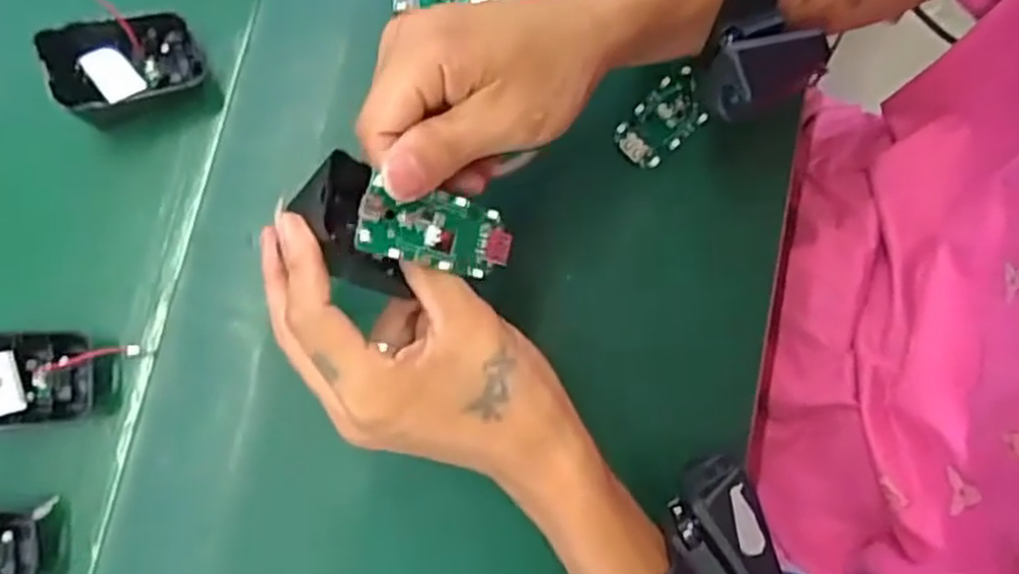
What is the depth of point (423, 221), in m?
0.298
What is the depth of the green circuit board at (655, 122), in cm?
40.2
